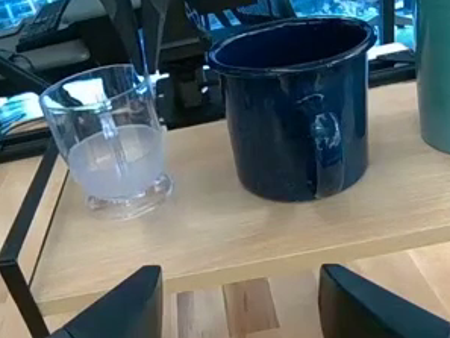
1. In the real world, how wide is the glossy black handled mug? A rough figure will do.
0.08 m
